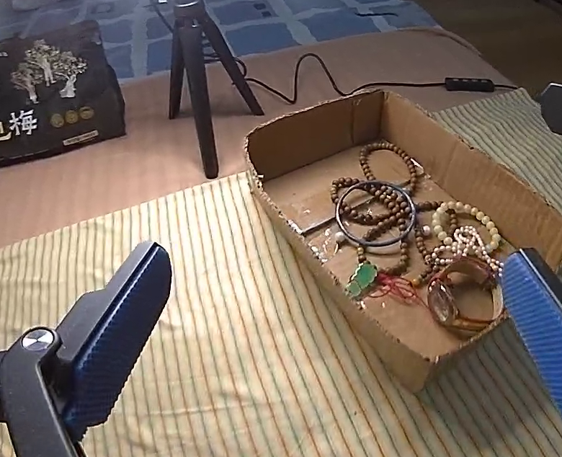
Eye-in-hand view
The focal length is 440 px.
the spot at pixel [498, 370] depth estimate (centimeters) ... 28.9
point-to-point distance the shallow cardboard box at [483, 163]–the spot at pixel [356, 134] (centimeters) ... 14.5
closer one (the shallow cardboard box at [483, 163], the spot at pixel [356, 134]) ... shallow cardboard box at [483, 163]
